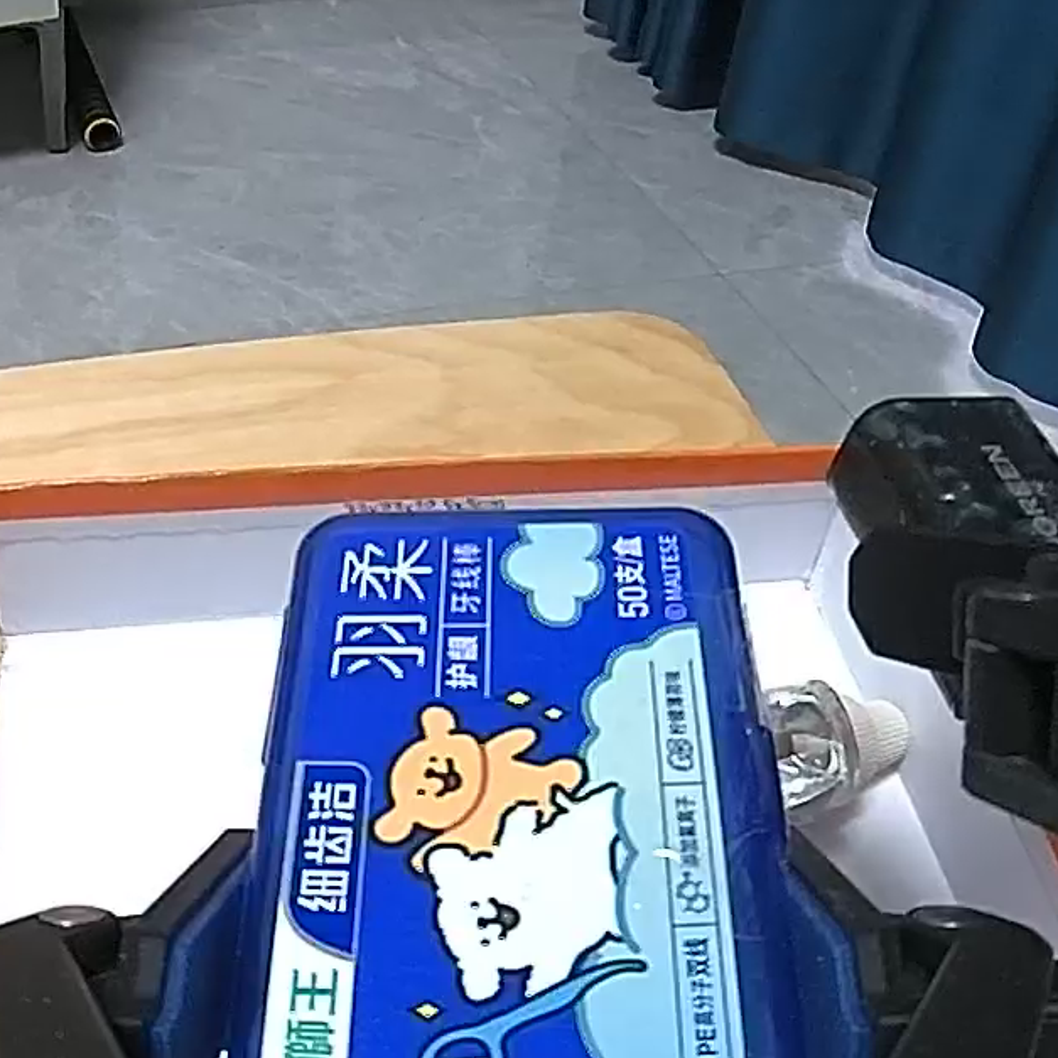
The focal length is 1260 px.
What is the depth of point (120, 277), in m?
1.060
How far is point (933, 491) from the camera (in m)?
0.162
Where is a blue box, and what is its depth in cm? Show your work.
Position in the image: (513, 959)
Endpoints: (253, 862), (783, 857)
Span in the image = √((783 − 253)² + (862 − 857)²) = 530 px
True span ≈ 5.4 cm
Distance from the camera = focal length × true span / span in the image = 1260 × 5.4 / 530 = 12.8 cm
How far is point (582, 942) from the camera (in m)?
0.118
